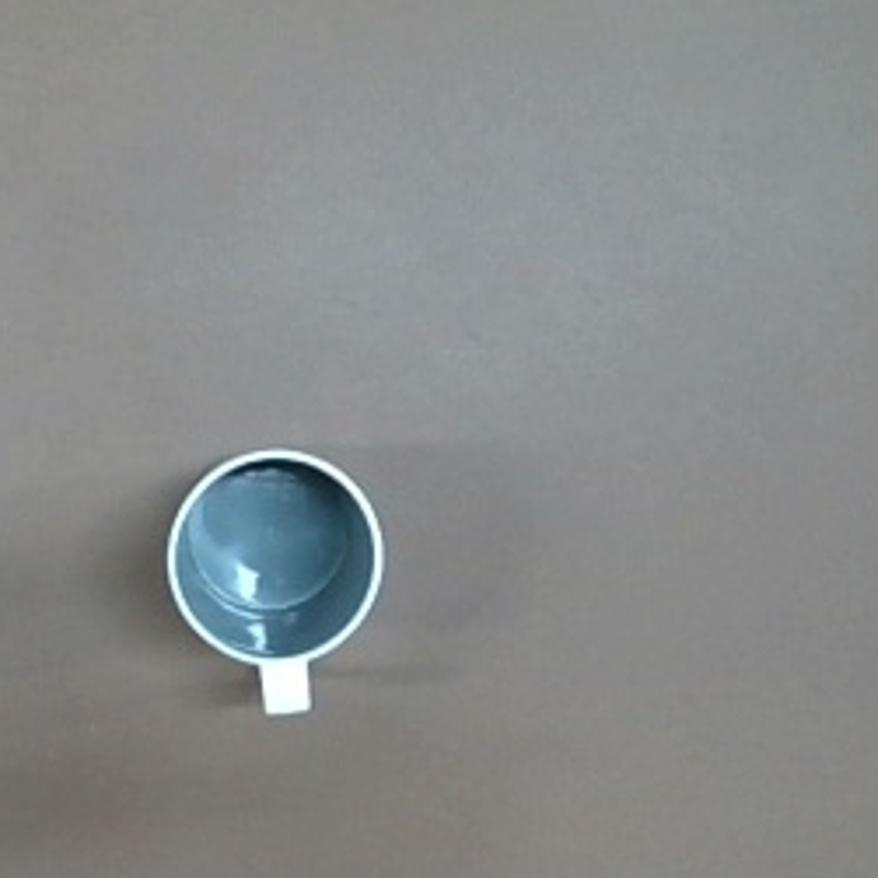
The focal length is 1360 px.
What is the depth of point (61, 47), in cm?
57.3
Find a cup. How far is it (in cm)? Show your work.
Location: (278, 540)
Endpoints: (219, 649), (330, 467)
Apparent size = sqrt((330 - 219)^2 + (649 - 467)^2) = 213 px
Actual size: about 9.6 cm
Depth = focal length * actual size / apparent size = 1360 * 9.6 / 213 = 61.3 cm
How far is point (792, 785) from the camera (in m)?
0.632
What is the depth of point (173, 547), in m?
0.577
